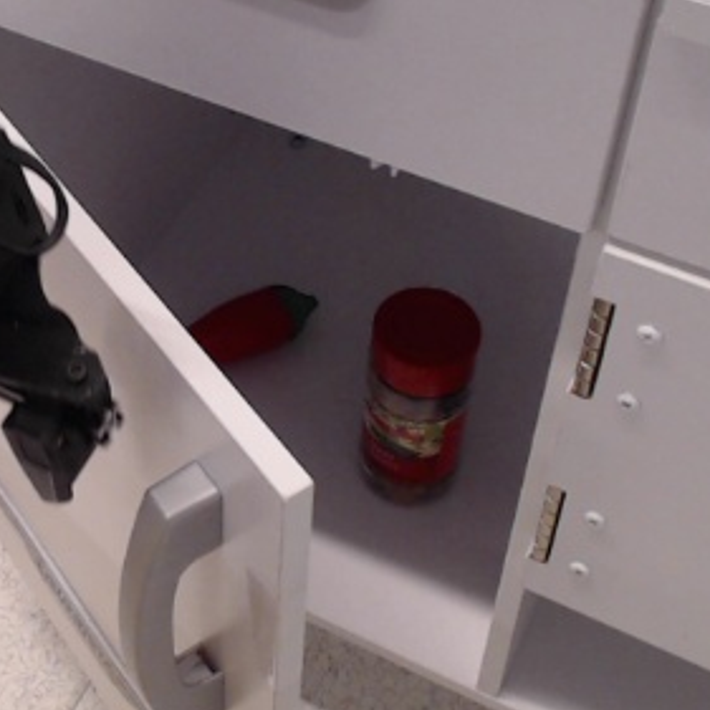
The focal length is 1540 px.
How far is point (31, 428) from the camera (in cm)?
39.2
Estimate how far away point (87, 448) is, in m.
0.438
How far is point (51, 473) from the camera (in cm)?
41.0
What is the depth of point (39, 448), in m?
0.396
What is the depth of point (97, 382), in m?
0.379
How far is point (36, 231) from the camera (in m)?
0.404
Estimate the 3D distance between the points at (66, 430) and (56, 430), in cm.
0.6
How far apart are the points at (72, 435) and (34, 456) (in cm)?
1.1
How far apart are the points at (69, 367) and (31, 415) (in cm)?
2.0
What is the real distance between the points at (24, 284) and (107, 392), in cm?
4.0
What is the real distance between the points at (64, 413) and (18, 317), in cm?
2.7
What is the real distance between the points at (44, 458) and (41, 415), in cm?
1.5
